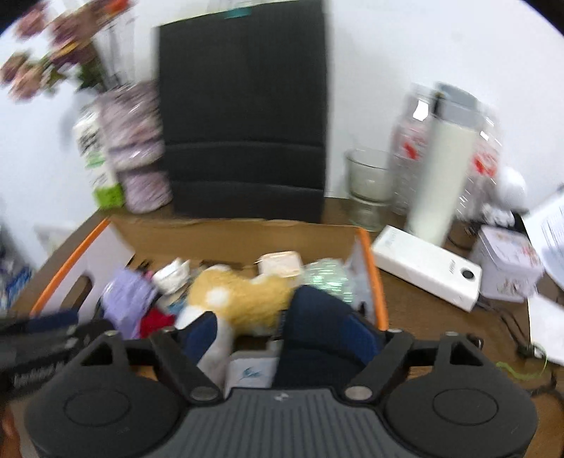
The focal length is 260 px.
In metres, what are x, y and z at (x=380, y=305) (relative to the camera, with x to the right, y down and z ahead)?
(0.074, 0.039, 0.188)

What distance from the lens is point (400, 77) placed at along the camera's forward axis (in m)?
0.312

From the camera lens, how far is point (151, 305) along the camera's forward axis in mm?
230

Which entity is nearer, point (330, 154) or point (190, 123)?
point (190, 123)

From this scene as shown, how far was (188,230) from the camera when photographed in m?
0.295

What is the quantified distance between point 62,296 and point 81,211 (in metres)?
0.622

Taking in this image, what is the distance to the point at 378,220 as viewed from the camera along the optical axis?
363 millimetres

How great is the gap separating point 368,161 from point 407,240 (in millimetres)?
138

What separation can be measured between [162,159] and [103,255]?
207 millimetres

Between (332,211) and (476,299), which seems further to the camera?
(332,211)

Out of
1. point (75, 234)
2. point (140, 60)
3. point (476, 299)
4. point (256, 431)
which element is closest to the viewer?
point (256, 431)

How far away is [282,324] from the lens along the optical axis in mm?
194

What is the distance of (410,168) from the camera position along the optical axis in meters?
0.352

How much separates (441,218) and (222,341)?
12.00 inches

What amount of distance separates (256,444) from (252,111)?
1.139 ft

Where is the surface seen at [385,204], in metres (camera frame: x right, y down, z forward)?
(0.145, -0.070, 0.348)

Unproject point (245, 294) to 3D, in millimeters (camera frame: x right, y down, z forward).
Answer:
(-32, 35, 219)

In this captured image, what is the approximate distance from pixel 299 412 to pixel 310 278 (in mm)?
186

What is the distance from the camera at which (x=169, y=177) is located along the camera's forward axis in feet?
1.266

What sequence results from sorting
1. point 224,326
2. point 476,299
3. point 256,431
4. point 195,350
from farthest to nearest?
point 476,299
point 224,326
point 195,350
point 256,431

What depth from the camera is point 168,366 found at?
0.065 m

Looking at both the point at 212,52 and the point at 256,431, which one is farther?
the point at 212,52

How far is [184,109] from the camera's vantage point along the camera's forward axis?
31.3cm
